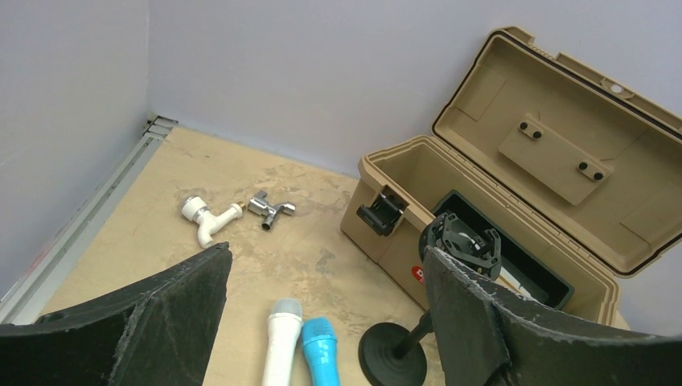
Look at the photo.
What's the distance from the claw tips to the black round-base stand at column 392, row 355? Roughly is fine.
42 cm
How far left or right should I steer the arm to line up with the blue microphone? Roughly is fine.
left by 3 cm
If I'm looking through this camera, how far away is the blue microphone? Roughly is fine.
47 cm
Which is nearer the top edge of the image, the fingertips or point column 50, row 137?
point column 50, row 137
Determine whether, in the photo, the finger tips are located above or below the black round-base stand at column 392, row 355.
above
